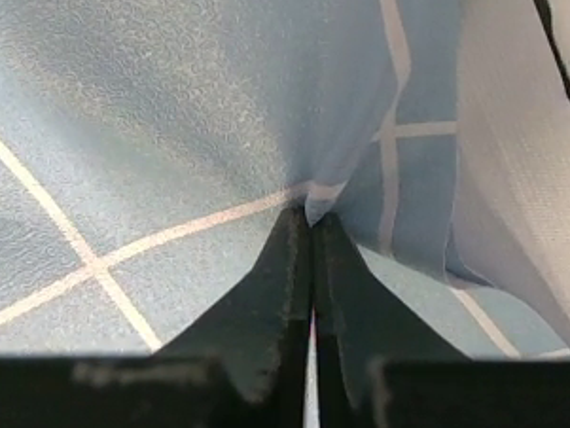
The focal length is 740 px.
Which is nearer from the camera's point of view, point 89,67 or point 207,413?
point 207,413

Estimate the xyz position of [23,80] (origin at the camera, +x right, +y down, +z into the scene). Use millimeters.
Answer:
(-45, -23, 129)

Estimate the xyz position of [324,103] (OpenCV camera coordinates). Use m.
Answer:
(0.007, -0.020, 0.129)

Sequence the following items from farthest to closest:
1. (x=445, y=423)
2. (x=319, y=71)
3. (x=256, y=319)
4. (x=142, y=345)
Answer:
1. (x=142, y=345)
2. (x=319, y=71)
3. (x=256, y=319)
4. (x=445, y=423)

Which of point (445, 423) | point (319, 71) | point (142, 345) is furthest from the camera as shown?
point (142, 345)

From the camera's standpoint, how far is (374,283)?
0.346ft

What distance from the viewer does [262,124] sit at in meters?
0.133

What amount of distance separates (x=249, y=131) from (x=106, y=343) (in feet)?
0.224

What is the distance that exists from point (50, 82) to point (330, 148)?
0.166 feet

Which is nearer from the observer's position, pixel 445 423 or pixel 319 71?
pixel 445 423

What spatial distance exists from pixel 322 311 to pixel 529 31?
5.9 cm

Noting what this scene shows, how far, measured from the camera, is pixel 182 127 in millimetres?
134

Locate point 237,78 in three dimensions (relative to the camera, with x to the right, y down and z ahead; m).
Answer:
(-0.008, -0.023, 0.127)

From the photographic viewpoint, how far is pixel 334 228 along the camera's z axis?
13.3cm

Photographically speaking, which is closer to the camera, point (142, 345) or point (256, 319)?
point (256, 319)

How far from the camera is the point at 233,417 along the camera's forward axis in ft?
0.144

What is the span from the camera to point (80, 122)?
0.440 feet

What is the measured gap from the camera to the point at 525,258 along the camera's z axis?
15.3 cm

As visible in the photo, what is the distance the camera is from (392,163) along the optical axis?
0.451 feet

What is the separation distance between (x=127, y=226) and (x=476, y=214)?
0.069m

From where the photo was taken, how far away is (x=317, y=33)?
0.394ft

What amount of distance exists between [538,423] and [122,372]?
0.019 metres

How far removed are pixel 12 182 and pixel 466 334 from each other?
4.01 inches
